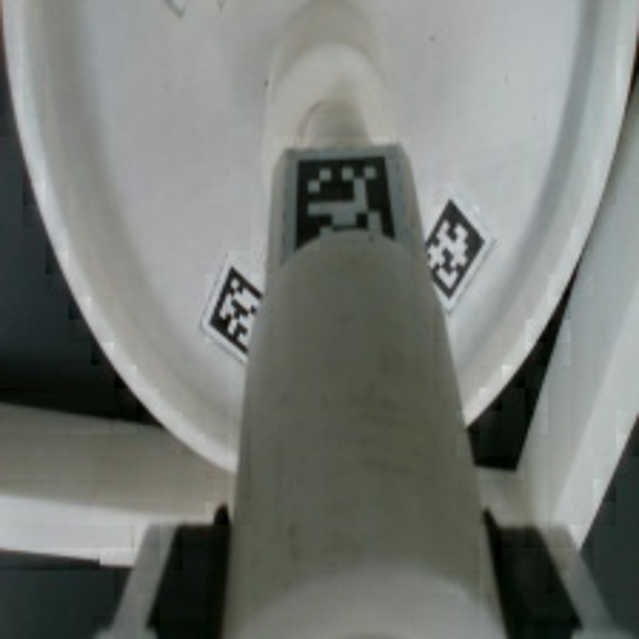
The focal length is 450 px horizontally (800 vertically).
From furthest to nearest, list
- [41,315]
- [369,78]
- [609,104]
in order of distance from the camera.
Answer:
[41,315] → [609,104] → [369,78]

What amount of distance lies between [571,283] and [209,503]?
0.171 m

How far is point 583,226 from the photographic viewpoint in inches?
7.15

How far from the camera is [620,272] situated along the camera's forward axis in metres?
0.177

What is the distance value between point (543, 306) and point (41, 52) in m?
0.198

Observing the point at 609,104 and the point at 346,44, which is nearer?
the point at 346,44

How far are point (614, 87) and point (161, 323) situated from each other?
182 millimetres

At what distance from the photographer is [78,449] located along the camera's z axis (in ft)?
0.674

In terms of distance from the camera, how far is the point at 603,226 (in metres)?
0.185

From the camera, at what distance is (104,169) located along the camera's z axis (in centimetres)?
16.8

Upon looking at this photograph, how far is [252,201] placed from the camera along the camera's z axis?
0.176m

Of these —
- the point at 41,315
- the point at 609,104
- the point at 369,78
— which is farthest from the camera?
the point at 41,315

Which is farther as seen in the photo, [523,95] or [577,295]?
[577,295]

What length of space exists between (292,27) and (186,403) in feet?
0.338

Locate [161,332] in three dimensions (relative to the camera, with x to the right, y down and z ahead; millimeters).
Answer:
(-69, 4, 192)

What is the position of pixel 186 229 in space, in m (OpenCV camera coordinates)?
(-0.054, -0.019, 0.178)

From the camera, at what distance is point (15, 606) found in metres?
0.259

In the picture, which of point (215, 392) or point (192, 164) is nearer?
point (192, 164)

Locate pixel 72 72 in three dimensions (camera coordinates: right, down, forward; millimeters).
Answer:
(-87, -47, 156)

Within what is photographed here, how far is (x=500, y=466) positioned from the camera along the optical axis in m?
0.234

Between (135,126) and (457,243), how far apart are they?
0.128m

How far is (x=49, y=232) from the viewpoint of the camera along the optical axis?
0.174 meters

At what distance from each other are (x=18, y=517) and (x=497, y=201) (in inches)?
8.47
